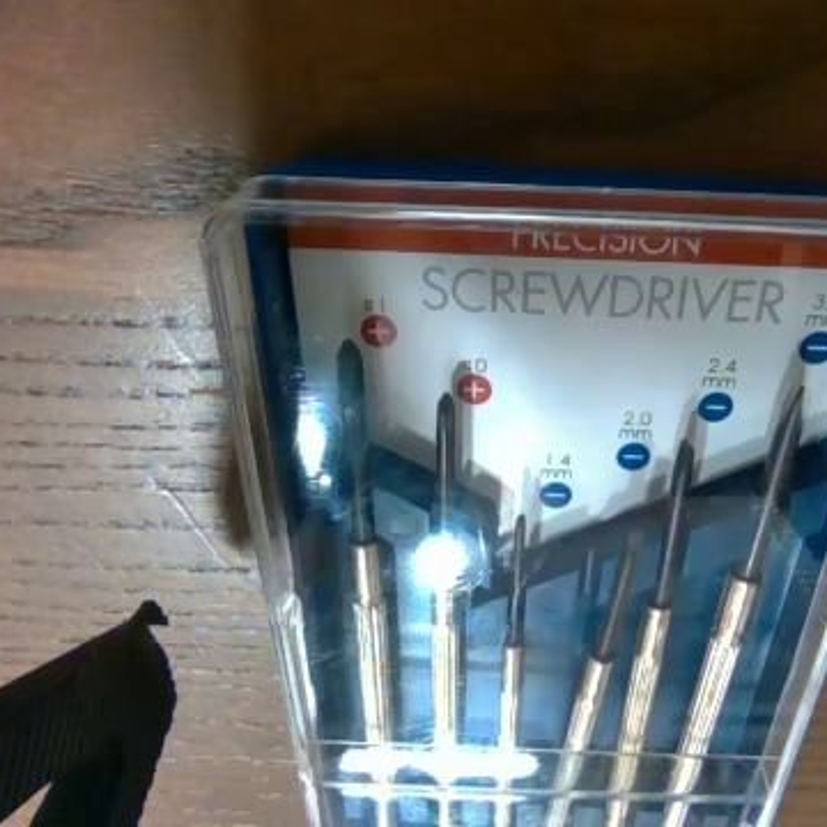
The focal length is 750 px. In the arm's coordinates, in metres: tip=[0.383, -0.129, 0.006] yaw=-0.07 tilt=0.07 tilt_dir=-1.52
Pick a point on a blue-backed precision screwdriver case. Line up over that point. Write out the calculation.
Blue-backed precision screwdriver case: pixel (573, 462)
Where the gripper would land: (518, 614)
Gap right in the image ~ 0.007 m
Gap up in the image ~ 0.026 m
Image right, in the arm's axes = (cos(yaw), sin(yaw)) = (cos(-0.07), sin(-0.07)) = (0.998, -0.070)
Image up, in the arm's axes = (-sin(yaw), cos(yaw)) = (0.070, 0.998)
Move = gap right * image right + gap up * image up = 0.007 * (0.998, -0.070) + 0.026 * (0.070, 0.998) = (0.009, 0.025) m
New position = tip + move = (0.383, -0.129) + (0.009, 0.025) = (0.392, -0.104) m
Length of the move = sqrt(0.009**2 + 0.025**2) = 0.027 m
Already lined up (within 0.02 m)? 0.027 >= 0.02, so no
